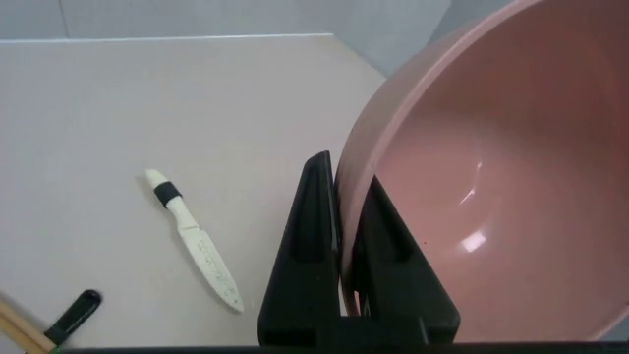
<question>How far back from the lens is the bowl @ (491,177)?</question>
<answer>16.2 centimeters.</answer>
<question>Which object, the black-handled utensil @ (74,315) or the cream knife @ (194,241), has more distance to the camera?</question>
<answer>The cream knife.</answer>
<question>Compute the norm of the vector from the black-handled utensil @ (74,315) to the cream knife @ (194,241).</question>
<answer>11.0 centimeters.</answer>
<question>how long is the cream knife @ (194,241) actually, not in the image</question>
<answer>17.6 centimeters.</answer>
